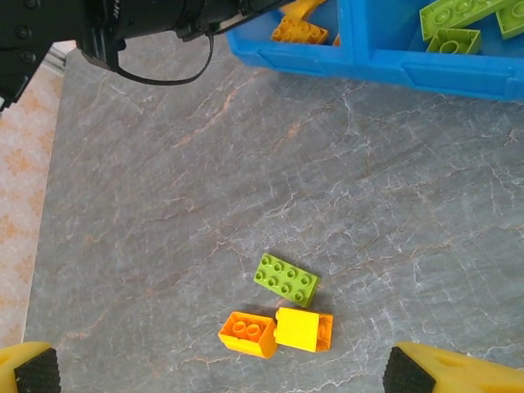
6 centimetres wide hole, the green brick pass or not yes
